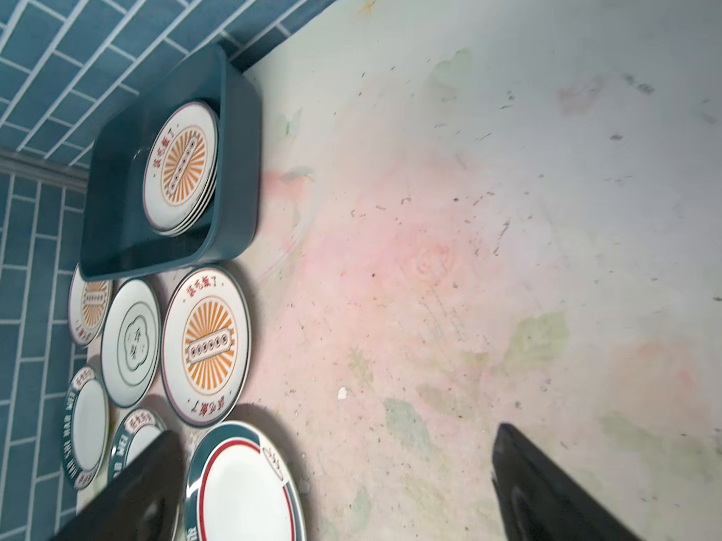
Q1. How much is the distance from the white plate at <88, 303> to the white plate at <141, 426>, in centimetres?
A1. About 28 centimetres

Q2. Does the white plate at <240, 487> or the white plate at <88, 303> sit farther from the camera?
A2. The white plate at <88, 303>

